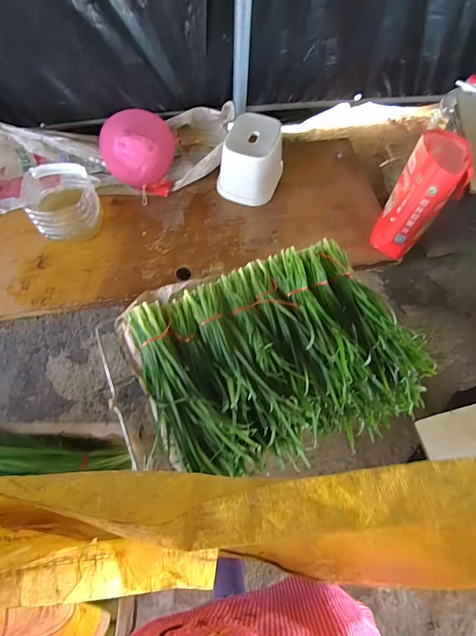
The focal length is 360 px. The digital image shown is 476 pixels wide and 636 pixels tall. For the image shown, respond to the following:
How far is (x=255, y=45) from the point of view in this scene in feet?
4.641

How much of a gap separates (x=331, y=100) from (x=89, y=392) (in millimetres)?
1630

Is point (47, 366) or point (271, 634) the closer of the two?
point (271, 634)

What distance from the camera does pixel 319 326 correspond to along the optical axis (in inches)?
35.55

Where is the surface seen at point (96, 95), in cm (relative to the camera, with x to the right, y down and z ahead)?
(-57.3, -90.0, 145.1)

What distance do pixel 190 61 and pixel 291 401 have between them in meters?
1.374

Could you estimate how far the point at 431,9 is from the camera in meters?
1.378

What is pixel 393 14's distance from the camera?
137.4 centimetres

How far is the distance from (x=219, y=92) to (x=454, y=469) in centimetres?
167.6

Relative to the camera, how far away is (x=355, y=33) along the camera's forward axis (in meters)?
1.427

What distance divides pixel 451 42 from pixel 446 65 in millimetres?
87

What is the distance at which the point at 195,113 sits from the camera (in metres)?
1.587

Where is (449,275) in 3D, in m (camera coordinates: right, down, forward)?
(0.879, -0.175, 1.491)

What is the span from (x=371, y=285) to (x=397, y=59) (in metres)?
0.976

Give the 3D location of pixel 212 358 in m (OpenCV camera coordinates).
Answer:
(-0.065, 0.102, 0.903)

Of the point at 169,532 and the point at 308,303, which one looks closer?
the point at 169,532

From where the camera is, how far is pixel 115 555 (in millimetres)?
363

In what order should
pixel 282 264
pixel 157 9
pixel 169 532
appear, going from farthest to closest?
pixel 157 9 → pixel 282 264 → pixel 169 532

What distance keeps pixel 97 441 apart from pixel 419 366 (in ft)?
2.763

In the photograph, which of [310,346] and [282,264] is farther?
[282,264]

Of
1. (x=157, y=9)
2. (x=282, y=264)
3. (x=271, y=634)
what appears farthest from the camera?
(x=157, y=9)

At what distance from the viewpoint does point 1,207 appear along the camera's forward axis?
59.46 inches

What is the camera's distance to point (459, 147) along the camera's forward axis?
1.275 meters
